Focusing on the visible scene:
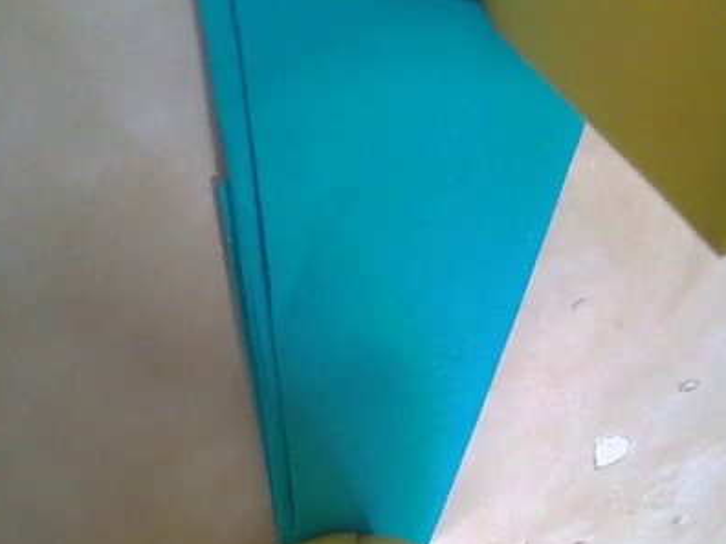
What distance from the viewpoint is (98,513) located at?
0.073m

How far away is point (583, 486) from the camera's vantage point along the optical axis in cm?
10.8

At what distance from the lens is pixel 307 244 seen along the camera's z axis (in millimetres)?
73

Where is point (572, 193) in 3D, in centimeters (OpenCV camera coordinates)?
(2.5, -0.9, 8.7)

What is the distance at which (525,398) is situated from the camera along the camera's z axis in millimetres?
95

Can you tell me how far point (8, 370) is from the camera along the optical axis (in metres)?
0.064

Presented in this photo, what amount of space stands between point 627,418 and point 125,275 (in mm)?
77

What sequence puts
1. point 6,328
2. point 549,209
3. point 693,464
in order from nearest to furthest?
point 6,328 < point 549,209 < point 693,464

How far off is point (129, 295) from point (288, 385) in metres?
0.020

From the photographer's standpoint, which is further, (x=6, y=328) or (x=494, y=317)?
(x=494, y=317)

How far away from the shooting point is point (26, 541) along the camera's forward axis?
0.071m

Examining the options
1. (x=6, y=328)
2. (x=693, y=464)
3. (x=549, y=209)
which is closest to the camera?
(x=6, y=328)

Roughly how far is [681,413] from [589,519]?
0.072 ft

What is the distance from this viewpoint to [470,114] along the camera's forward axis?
75 millimetres

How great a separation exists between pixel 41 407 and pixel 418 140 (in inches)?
1.77

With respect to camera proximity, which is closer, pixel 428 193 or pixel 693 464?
pixel 428 193

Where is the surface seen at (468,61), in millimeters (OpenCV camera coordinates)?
(10, -21, 73)

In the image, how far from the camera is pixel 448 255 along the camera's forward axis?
0.265 ft

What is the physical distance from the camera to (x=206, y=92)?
6.4cm

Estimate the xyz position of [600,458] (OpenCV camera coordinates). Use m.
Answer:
(0.036, 0.028, 0.107)

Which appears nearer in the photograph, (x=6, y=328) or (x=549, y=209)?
(x=6, y=328)
